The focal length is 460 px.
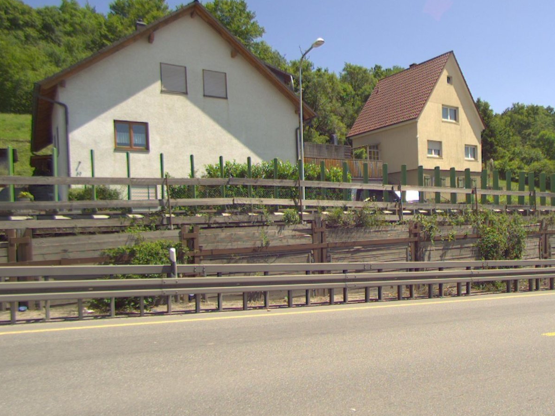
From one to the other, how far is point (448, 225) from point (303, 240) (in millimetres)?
4861

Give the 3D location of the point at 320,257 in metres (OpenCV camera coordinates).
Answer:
(1.07, 1.17, 11.20)

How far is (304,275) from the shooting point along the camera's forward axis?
10.0 m

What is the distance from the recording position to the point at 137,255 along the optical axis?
9.60 meters

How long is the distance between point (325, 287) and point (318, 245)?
102cm

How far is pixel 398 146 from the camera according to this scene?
33.5 metres

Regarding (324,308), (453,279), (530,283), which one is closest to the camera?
(324,308)

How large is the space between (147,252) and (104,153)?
13.3 m

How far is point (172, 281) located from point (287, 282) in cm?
235

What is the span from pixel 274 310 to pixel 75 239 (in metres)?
3.99

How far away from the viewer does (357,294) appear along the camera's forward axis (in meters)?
11.2

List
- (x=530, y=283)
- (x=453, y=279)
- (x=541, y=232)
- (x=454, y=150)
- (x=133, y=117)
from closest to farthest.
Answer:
(x=453, y=279) < (x=530, y=283) < (x=541, y=232) < (x=133, y=117) < (x=454, y=150)

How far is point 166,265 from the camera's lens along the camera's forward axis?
29.9 ft

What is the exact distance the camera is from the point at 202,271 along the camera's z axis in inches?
401

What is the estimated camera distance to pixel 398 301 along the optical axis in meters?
9.98

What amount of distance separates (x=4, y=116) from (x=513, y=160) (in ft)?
201

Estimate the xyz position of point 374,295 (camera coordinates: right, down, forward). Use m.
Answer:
(2.40, 2.07, 11.02)

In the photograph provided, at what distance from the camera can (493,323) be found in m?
7.43

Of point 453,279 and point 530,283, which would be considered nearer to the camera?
point 453,279

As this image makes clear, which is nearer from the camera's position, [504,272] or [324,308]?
[324,308]

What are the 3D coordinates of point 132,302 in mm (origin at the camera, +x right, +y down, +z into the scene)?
(-2821, 1791, 9398)

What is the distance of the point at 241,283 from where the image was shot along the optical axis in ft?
31.1

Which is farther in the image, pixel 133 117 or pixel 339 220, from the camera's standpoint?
pixel 133 117
